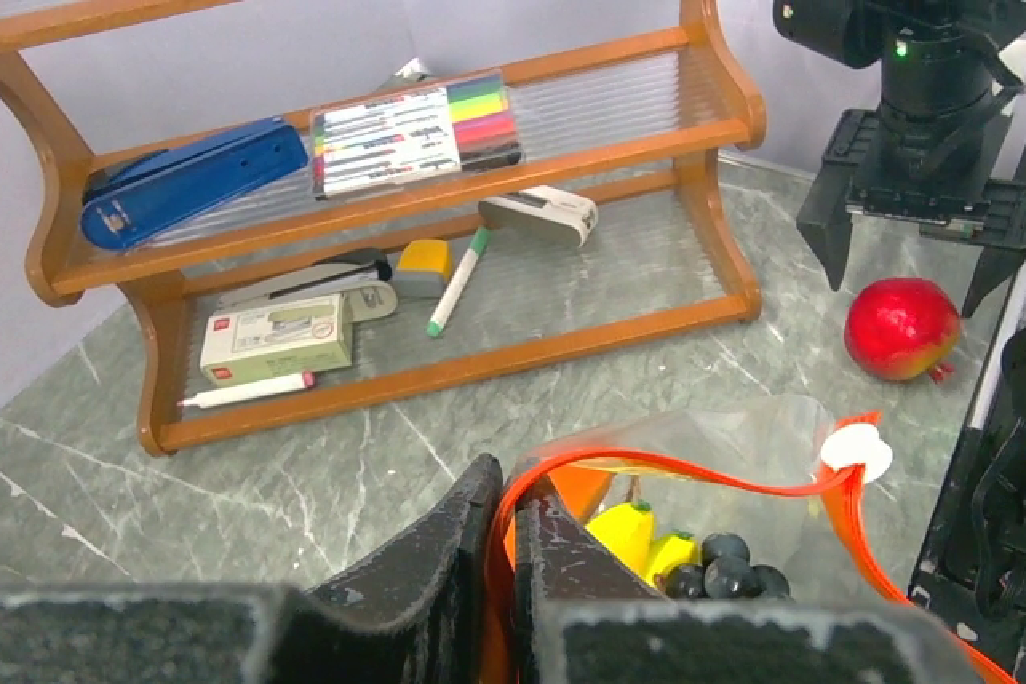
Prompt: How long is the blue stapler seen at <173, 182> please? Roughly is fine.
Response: about 15 cm

